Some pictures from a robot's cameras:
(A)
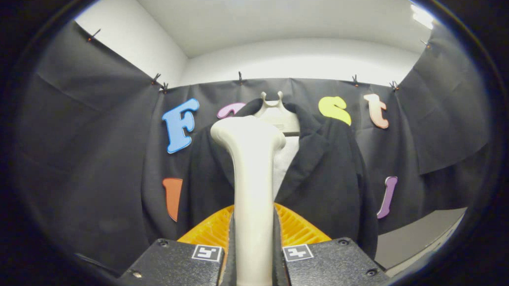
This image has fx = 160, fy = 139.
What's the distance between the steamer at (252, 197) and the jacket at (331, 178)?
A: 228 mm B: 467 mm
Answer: A
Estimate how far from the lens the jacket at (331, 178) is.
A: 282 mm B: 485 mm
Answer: A
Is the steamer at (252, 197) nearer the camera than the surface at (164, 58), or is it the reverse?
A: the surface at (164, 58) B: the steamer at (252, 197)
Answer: B
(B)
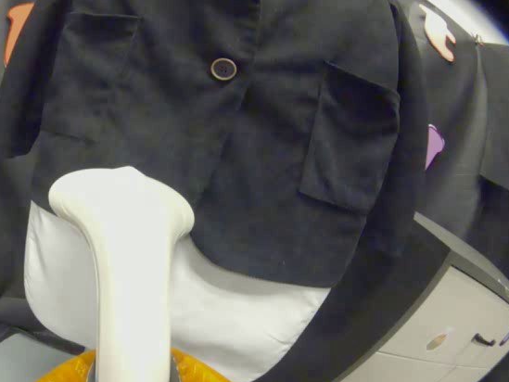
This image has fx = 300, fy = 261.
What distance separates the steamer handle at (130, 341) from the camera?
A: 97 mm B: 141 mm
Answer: A
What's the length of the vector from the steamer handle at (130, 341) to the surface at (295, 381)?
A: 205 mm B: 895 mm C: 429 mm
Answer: C
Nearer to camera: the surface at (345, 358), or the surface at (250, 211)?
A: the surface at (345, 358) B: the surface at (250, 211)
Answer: B
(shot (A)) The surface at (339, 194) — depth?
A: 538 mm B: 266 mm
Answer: B
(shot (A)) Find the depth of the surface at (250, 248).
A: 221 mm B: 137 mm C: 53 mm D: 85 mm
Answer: D
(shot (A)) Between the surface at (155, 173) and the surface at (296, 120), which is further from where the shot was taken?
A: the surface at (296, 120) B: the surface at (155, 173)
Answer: B
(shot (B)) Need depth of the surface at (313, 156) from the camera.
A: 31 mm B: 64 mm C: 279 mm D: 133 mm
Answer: C
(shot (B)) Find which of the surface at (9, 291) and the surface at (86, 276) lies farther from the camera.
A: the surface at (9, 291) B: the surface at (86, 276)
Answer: A
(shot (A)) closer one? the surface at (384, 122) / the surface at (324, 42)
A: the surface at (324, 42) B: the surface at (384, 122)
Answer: B
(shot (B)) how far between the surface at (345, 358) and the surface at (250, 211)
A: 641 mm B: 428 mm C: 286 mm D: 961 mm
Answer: C
